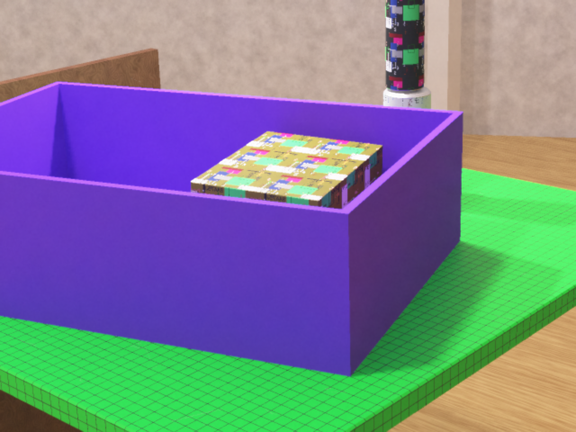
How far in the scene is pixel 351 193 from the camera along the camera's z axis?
4.425ft

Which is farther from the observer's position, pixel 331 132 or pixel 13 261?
pixel 331 132

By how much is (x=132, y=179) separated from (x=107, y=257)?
1.462 ft

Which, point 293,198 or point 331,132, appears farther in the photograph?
point 331,132

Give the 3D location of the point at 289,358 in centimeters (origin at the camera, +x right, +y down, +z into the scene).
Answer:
(0.1, 14.3, 114.2)

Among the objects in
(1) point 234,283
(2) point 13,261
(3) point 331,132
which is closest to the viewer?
(1) point 234,283

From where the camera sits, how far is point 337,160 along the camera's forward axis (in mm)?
1378

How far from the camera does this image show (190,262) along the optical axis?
3.785 ft

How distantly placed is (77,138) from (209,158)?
0.21m

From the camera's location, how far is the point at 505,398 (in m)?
2.67

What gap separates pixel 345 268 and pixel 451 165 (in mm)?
350

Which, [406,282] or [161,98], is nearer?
[406,282]

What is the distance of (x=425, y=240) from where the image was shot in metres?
1.31

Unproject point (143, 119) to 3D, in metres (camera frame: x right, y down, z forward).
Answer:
(-0.202, -0.135, 1.589)

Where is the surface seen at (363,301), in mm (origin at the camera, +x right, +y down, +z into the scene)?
(75, 85, 1131)

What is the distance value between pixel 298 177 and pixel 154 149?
344 mm

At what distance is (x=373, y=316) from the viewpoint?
1.17m

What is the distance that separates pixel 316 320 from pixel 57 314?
0.31 meters

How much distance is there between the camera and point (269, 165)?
1.36m

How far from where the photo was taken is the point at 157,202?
1147mm

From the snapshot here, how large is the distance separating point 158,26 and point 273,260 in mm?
4017

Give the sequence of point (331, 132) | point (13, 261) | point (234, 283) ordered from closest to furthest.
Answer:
point (234, 283) → point (13, 261) → point (331, 132)

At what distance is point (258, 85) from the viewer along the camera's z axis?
196.12 inches
